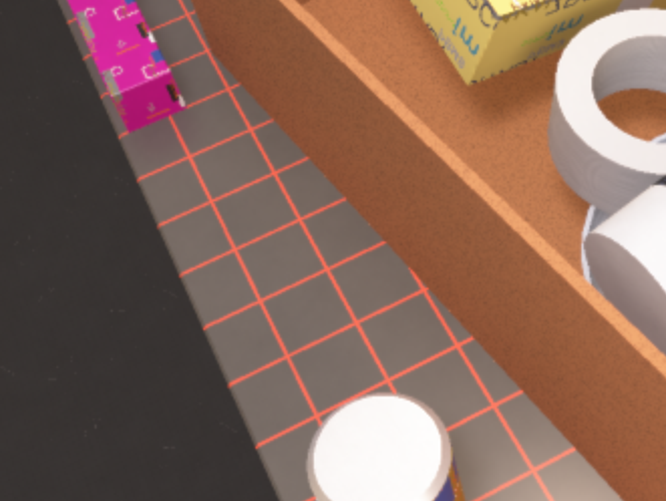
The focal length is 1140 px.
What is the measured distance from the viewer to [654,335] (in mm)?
545

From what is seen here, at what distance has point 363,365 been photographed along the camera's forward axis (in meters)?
0.686

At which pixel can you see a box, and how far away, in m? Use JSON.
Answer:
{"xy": [113, 25], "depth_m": 0.848}

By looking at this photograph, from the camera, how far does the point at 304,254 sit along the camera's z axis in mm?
743

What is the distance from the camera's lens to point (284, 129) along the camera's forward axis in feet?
2.638

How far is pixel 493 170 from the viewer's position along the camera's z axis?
2.458 ft
